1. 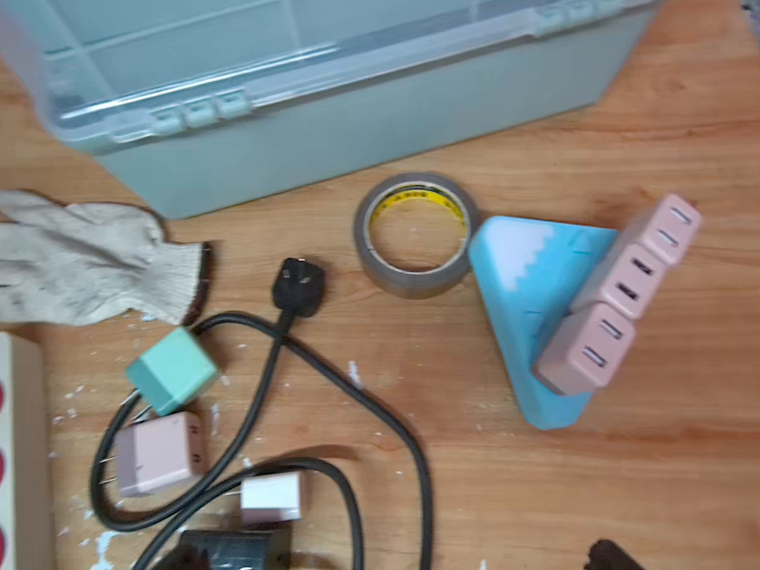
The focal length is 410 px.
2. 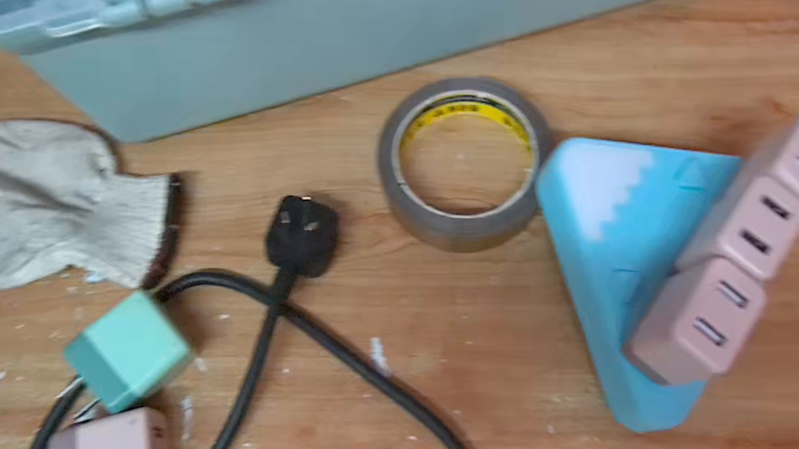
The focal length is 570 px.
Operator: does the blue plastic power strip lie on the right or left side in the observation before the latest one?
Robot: Right.
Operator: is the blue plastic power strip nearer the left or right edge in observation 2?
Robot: Right.
